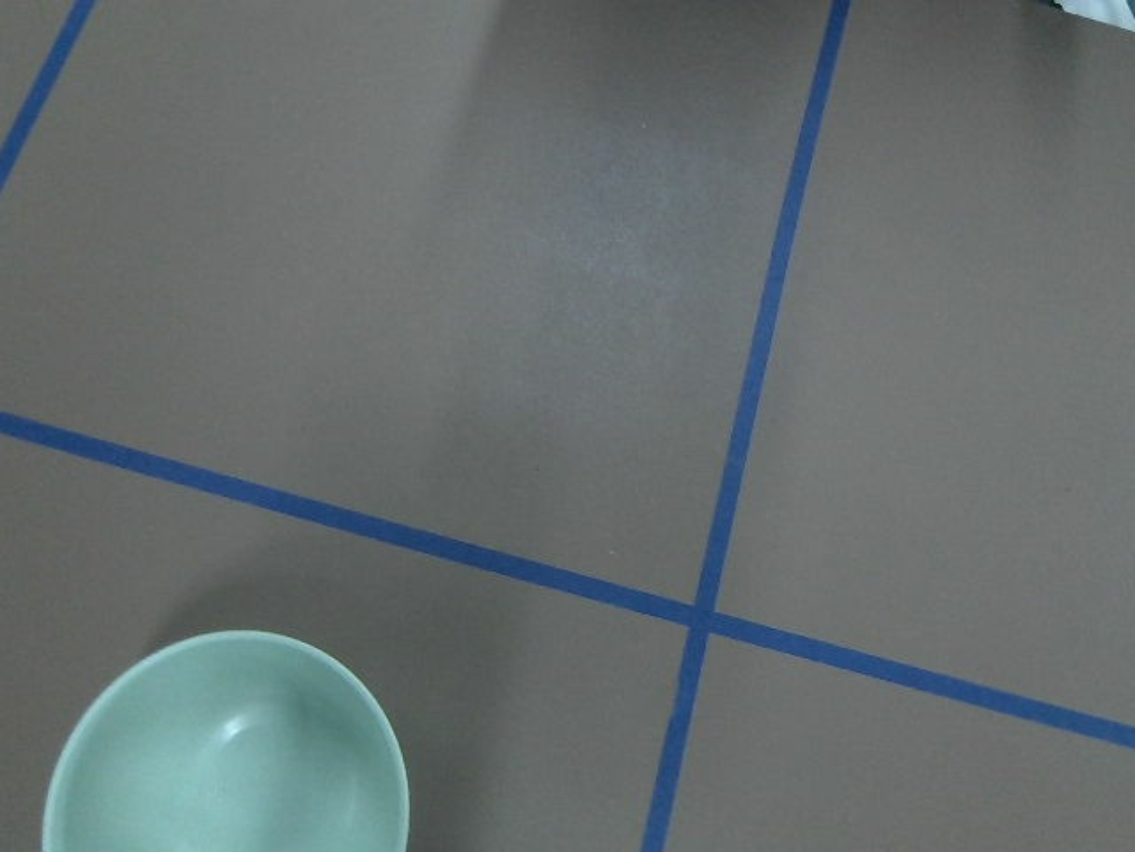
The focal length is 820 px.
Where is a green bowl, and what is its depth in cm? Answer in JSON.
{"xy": [238, 741], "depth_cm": 36.3}
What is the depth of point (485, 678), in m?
0.380
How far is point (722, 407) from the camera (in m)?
0.417
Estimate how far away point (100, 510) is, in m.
0.383
